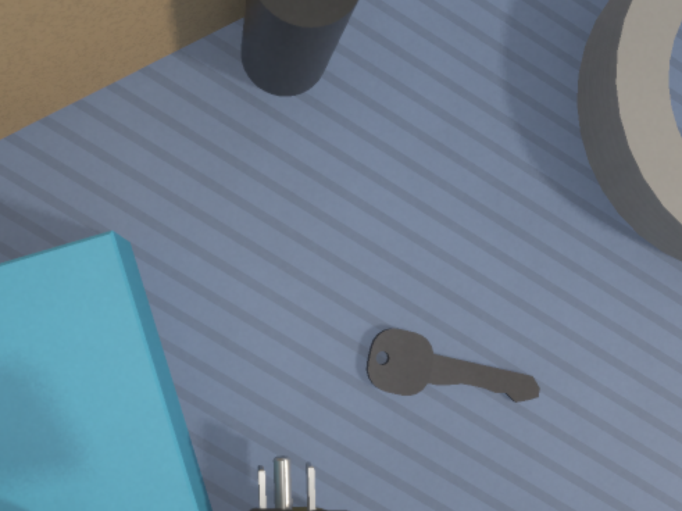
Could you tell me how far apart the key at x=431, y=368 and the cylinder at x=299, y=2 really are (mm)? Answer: ~112 millimeters
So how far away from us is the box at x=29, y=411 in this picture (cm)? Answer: ~17.6 centimeters
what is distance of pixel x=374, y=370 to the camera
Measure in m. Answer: ~0.228 meters
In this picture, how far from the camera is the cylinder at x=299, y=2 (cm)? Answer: ~17.3 centimeters
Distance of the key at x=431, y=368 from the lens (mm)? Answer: ~231 millimeters
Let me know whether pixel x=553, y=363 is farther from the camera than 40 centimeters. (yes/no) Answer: no
